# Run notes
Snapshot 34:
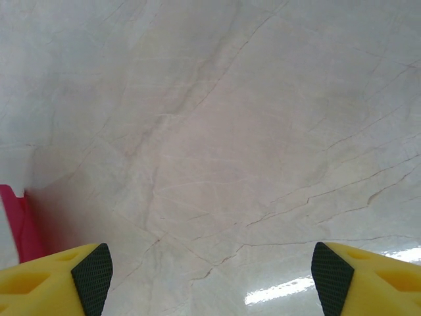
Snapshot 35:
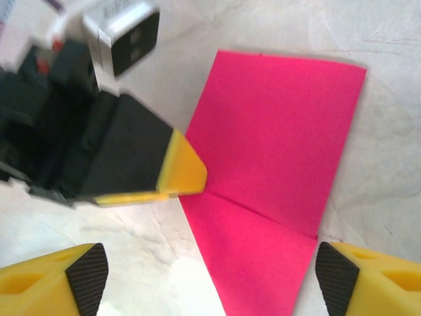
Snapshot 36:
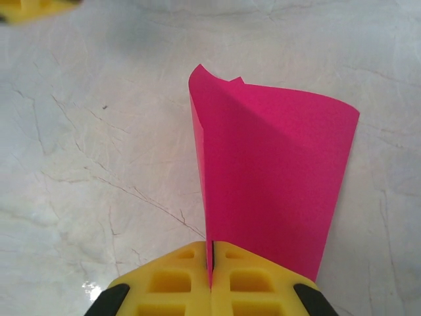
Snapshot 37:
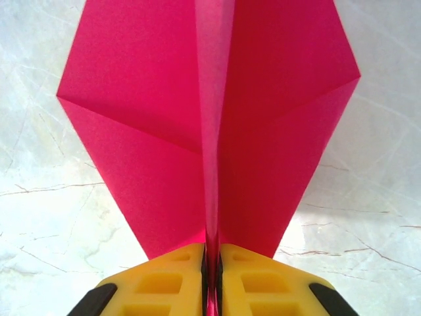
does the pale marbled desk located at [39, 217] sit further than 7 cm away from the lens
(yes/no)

yes

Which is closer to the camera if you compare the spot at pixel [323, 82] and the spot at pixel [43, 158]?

the spot at pixel [323, 82]

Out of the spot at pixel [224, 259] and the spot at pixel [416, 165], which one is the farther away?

the spot at pixel [416, 165]

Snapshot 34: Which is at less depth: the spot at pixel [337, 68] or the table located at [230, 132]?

the spot at pixel [337, 68]

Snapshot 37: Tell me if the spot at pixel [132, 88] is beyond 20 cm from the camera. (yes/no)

no

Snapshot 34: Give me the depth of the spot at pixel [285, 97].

16.8 cm

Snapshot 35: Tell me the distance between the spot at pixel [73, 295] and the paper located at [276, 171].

12.9 cm

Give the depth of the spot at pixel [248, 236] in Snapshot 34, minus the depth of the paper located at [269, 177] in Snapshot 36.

7.2 cm

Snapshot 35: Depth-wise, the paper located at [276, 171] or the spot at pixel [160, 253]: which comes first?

the paper located at [276, 171]

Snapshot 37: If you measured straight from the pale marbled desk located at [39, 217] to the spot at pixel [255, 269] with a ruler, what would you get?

12.7 cm

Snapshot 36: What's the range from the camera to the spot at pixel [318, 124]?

13.1 cm

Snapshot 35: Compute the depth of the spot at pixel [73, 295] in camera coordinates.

7.3 cm

